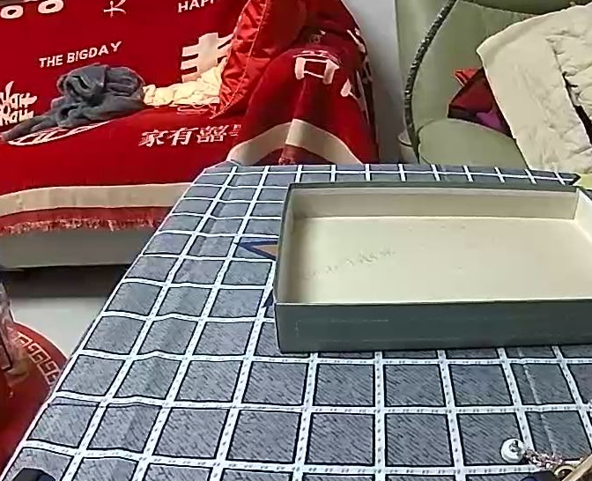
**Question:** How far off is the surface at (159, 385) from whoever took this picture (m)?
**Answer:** 0.305 meters

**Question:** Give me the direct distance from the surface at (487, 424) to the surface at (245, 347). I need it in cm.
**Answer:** 15.5 centimeters

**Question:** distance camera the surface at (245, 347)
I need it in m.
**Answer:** 0.336 meters

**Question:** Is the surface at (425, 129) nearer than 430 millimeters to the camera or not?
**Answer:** no

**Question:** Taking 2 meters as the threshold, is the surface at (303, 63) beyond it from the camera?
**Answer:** no

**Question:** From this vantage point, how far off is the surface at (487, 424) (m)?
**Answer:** 0.264 meters

